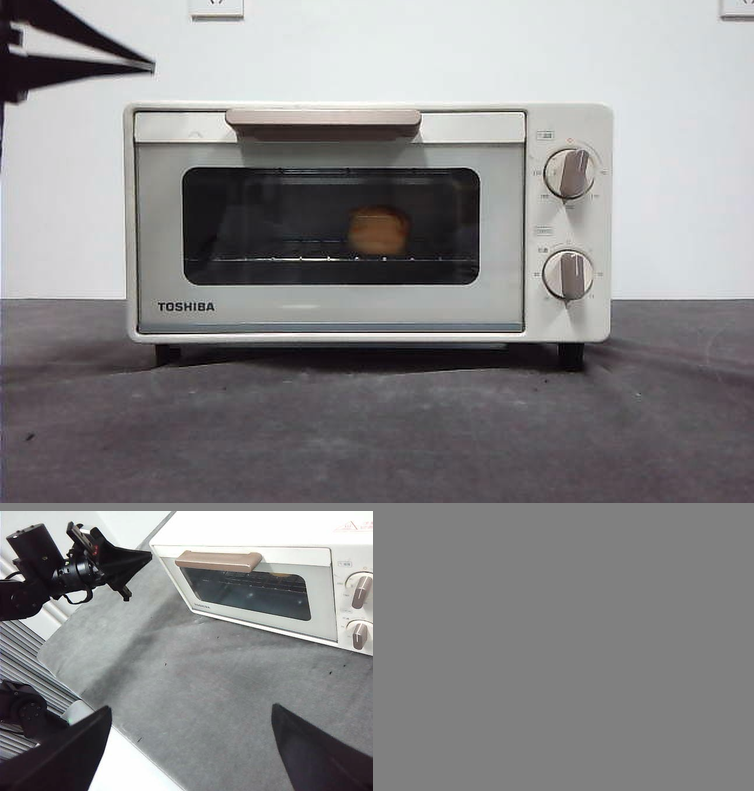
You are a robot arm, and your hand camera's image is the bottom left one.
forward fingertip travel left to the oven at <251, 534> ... 25.5 cm
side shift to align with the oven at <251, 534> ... right by 7.4 cm
